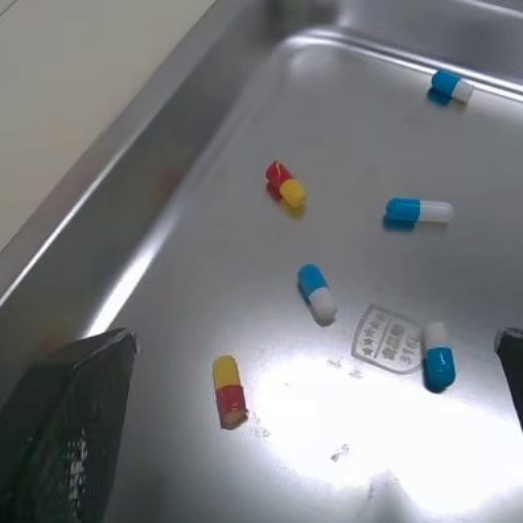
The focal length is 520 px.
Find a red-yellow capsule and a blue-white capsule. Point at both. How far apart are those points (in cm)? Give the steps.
Red-yellow capsule: pixel (226, 375), depth ≈ 15.5 cm
Blue-white capsule: pixel (440, 374), depth ≈ 15.3 cm
Offset in the image plane ≈ 6.4 cm
Depth offset = 15.5 − 15.3 = 0.2 cm
Total distance = √(offset in the image plane² + depth offset²) = √(6.4² + 0.2²) = 6.4 cm
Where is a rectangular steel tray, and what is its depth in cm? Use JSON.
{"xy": [367, 493], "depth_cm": 14.2}
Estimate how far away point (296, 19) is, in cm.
23.0
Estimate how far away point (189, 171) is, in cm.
19.9
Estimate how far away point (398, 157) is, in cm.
20.4
